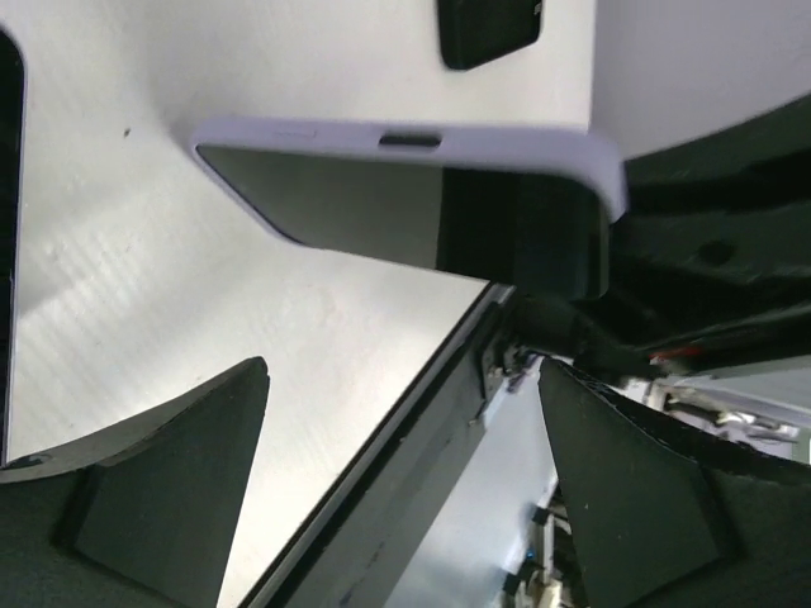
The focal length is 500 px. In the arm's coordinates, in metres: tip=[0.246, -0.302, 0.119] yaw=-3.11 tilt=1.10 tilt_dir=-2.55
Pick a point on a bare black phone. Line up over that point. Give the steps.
Bare black phone: pixel (479, 31)
Spot straight below the gripper: (189, 306)
Offset right in the image ≈ 0.233 m
Offset up in the image ≈ 0.121 m
Image right, in the arm's axes = (cos(yaw), sin(yaw)) = (cos(-3.11), sin(-3.11)) = (-1.000, -0.032)
Image up, in the arm's axes = (-sin(yaw), cos(yaw)) = (0.032, -1.000)
Move = offset right × image right + offset up × image up = 0.233 × (-1.000, -0.032) + 0.121 × (0.032, -1.000) = (-0.229, -0.128) m
Target = tip + move = (0.246, -0.302) + (-0.229, -0.128) = (0.017, -0.430) m
Distance to move = √((-0.229)² + (-0.128)²) = 0.262 m
Lined up to begin with (within 0.02 m)? 0.262 ≥ 0.02, so no
